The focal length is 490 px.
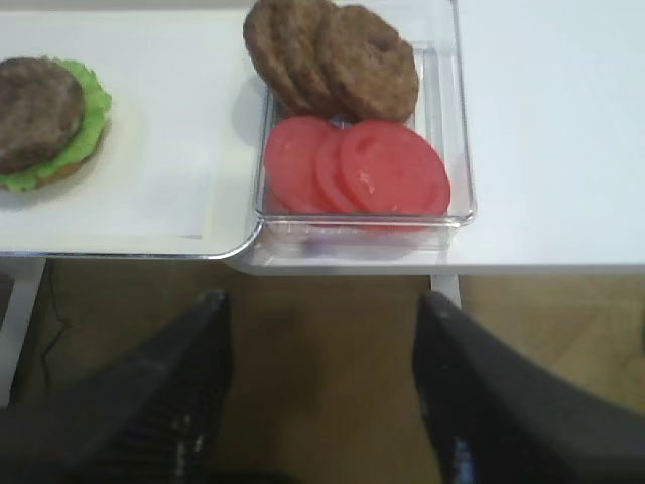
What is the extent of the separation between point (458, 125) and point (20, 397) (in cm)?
117.1

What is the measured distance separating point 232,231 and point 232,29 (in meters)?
0.189

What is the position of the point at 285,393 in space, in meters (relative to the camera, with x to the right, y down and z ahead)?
(-0.089, 0.374, 1.106)

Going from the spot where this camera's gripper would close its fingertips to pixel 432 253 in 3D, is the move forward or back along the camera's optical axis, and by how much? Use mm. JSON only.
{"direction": "forward", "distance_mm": 207}

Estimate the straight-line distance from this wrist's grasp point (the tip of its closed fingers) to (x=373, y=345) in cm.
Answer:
105.5

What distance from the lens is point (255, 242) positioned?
1.058ft

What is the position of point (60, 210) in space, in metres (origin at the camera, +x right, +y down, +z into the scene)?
(-0.188, -0.012, 0.353)

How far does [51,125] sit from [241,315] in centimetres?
90.0

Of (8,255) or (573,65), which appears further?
(573,65)

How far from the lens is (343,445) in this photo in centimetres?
105.4

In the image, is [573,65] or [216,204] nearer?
[216,204]

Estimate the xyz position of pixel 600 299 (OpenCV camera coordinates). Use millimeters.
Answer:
(643, 171, 1160)

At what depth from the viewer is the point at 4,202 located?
35.8cm

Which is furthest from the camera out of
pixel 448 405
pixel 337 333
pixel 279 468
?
pixel 337 333

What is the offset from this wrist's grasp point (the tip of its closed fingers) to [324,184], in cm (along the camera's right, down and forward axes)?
(0.0, -5.2, 18.9)

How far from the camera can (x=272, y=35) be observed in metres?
0.323

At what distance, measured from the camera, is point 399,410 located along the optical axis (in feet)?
3.529

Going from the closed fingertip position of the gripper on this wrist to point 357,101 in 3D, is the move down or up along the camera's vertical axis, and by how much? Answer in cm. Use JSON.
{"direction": "up", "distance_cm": 10.9}

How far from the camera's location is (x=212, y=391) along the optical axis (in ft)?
0.346

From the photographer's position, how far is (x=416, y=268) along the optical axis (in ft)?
1.095

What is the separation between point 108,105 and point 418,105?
233mm

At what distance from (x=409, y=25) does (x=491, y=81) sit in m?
0.085

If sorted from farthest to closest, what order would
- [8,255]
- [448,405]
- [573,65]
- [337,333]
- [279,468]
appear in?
1. [337,333]
2. [279,468]
3. [573,65]
4. [8,255]
5. [448,405]

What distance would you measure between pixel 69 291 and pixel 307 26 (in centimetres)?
112.1

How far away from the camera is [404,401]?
1083 mm

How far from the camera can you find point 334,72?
321 mm
